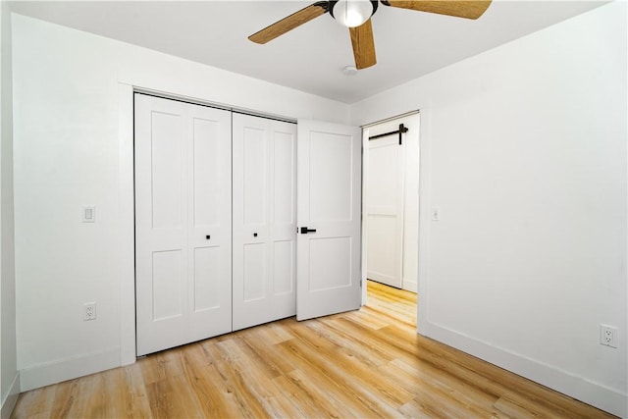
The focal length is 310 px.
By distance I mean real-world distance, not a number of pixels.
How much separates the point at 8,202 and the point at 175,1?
1536 millimetres

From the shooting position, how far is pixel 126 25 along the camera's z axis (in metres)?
2.03

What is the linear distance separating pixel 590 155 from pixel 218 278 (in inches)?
112

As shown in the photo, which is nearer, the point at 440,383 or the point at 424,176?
the point at 440,383

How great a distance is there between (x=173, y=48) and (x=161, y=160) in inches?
33.3

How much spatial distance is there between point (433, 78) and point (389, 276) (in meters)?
2.74

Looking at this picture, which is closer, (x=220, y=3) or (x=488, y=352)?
(x=220, y=3)

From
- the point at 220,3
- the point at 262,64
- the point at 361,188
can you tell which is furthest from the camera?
the point at 361,188

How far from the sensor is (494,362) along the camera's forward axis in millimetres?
2312

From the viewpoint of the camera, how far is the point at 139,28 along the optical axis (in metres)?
2.07

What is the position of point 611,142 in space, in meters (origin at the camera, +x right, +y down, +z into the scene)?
(1.74, -0.39, 1.80)

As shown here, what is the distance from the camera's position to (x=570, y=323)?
1.96m

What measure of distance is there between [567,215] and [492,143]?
70 centimetres

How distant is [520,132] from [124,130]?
2.84 m

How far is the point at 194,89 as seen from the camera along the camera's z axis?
2.53 meters

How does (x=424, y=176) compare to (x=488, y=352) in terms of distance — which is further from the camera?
(x=424, y=176)

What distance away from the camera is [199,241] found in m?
2.65

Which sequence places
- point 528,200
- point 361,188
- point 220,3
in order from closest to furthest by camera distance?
point 220,3
point 528,200
point 361,188

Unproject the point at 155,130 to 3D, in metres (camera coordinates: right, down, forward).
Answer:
(-1.25, -0.62, 2.43)

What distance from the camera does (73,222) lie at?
2090mm

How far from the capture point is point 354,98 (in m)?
3.44

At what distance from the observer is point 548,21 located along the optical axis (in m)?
1.96

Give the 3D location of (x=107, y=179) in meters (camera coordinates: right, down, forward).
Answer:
(-1.47, -0.22, 2.19)
